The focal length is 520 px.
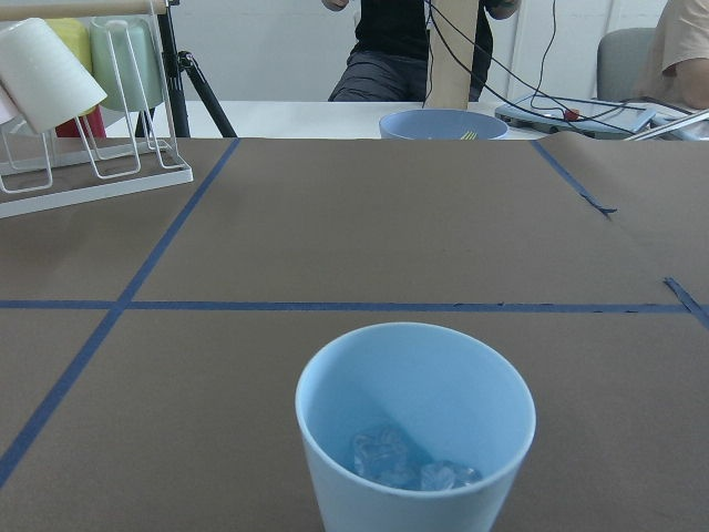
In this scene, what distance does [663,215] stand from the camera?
19.44 inches

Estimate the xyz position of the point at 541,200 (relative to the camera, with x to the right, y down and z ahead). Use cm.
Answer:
(18.9, -7.0, 52.5)

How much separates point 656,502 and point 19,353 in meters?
0.356

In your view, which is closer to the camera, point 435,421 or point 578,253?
point 435,421

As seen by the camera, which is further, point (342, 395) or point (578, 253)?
point (578, 253)

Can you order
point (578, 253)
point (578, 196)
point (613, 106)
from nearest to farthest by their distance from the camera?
point (578, 253), point (578, 196), point (613, 106)

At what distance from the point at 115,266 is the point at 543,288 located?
329mm

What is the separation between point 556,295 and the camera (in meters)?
0.374

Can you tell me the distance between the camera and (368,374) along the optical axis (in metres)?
0.203

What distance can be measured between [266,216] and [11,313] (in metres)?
0.219

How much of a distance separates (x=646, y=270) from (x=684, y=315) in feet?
0.195

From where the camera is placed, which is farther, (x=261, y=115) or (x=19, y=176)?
(x=261, y=115)

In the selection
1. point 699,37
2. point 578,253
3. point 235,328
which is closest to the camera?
point 235,328

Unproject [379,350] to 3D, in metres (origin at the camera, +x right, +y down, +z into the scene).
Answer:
(0.010, 0.032, 0.201)

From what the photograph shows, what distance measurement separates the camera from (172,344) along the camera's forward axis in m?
0.324

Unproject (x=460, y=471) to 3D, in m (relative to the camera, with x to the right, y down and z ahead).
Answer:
(0.042, 0.080, 0.204)

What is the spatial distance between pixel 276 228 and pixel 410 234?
12.1cm

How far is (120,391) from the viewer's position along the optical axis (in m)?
0.288

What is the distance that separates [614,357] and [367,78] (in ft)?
4.204

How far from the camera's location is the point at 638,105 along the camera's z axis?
45.83 inches

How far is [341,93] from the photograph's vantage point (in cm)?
144.2

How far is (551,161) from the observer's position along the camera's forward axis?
62.6 cm

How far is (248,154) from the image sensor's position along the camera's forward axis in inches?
25.30
